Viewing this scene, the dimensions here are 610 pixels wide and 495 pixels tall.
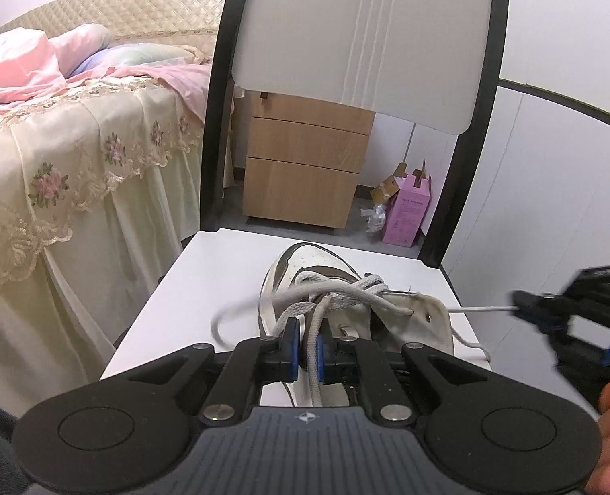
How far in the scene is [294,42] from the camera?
283 mm

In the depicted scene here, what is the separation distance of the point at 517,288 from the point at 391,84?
0.588m

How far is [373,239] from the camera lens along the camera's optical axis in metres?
1.221

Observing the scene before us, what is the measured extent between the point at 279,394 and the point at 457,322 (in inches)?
8.78

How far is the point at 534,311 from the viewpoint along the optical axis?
153mm

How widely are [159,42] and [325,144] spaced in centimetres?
86.7

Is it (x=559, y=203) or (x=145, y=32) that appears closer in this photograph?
(x=559, y=203)

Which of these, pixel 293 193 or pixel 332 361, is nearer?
pixel 332 361

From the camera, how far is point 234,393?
6.7cm

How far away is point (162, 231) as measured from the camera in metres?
0.573

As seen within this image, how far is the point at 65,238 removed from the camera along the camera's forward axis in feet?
0.912

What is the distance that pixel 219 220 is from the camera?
394 mm

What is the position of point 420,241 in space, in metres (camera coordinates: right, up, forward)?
(0.491, 0.025, 1.220)

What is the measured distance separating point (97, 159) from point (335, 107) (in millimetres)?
756

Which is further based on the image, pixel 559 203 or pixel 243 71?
pixel 559 203

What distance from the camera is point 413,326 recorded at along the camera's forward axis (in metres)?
0.144

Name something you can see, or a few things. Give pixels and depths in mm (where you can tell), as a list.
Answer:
- chair [363, 45]: 281 mm
- flat grey lace [315, 335]
- pink box [407, 214]: 1137 mm
- shoe [334, 292]: 157 mm
- thin white strand [480, 308]
- bed [70, 154]: 284 mm

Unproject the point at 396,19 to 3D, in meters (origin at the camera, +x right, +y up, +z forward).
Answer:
(0.105, 0.264, 0.262)
